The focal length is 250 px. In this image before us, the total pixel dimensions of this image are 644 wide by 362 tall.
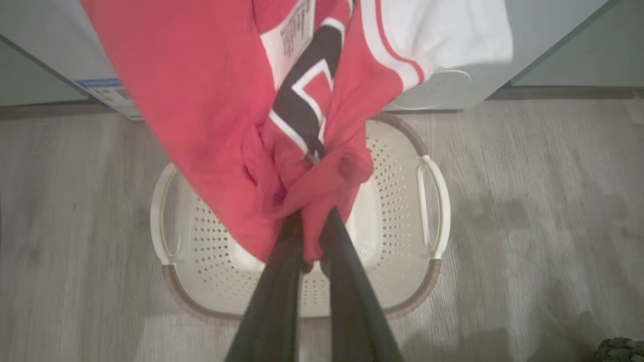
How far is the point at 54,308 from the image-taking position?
1.251ft

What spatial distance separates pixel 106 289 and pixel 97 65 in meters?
0.351

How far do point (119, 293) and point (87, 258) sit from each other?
84 millimetres

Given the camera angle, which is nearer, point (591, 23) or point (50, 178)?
point (591, 23)

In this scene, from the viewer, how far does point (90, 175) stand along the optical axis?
16.97 inches

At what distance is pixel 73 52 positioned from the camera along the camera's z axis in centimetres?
25.8

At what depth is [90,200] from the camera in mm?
423

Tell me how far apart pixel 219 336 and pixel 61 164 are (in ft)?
1.393

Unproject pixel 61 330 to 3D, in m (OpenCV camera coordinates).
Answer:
(-0.430, 0.231, 0.376)

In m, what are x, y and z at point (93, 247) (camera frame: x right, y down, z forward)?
(-0.395, 0.099, 0.409)

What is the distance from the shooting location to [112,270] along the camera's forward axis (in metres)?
0.405

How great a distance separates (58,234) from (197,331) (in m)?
0.299

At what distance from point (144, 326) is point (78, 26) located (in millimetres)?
424

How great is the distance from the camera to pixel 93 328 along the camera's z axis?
383 mm

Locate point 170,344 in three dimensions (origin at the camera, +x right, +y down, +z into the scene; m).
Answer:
(-0.249, 0.252, 0.390)

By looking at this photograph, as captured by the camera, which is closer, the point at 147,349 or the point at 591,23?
the point at 591,23

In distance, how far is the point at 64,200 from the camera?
0.418 meters

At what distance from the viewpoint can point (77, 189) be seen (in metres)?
0.424

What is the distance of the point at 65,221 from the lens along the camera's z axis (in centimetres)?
41.1

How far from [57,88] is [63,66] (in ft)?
0.228
